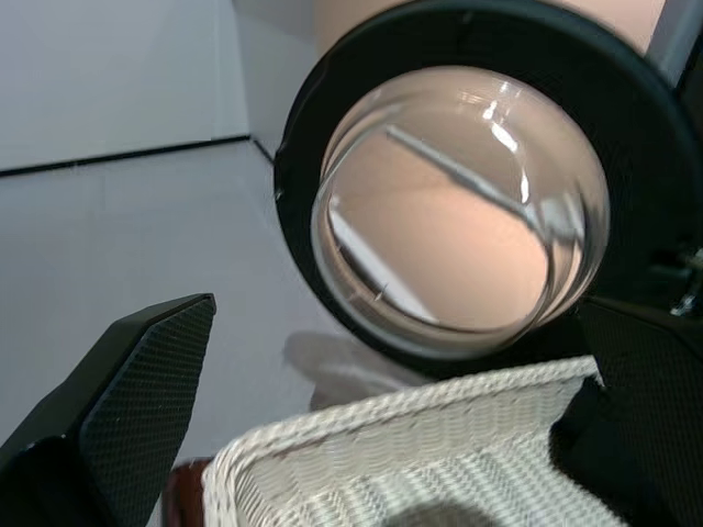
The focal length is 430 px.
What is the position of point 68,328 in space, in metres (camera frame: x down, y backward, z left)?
(0.126, -0.882, 0.577)

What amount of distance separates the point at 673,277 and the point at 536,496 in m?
0.213

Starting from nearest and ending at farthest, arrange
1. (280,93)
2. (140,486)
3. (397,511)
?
(140,486), (397,511), (280,93)

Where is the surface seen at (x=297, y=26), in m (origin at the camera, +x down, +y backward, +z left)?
(-0.560, -0.992, 0.118)

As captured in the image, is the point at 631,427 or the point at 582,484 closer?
the point at 631,427

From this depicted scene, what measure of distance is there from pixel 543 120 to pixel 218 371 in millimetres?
685

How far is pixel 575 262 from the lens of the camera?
36.8cm

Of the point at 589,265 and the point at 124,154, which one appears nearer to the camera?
the point at 589,265

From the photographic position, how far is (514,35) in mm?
317

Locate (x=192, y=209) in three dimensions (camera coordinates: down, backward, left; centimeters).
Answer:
(-17.6, -128.5, 46.3)

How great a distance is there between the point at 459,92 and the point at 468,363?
0.255 meters

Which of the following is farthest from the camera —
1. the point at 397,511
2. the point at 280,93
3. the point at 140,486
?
the point at 280,93

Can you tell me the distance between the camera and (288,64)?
1.112 meters

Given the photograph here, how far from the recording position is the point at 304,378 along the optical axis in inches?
31.22

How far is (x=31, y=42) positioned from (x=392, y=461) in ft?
5.390

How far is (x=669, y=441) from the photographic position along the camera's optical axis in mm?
78

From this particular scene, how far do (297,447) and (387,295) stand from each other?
0.214 m

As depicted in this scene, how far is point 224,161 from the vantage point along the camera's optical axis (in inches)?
62.01

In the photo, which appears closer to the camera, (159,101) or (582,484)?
(582,484)

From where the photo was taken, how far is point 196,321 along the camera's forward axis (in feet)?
0.328

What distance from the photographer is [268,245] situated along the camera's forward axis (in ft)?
3.728

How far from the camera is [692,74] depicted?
1.105 feet

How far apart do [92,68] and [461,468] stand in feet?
5.360
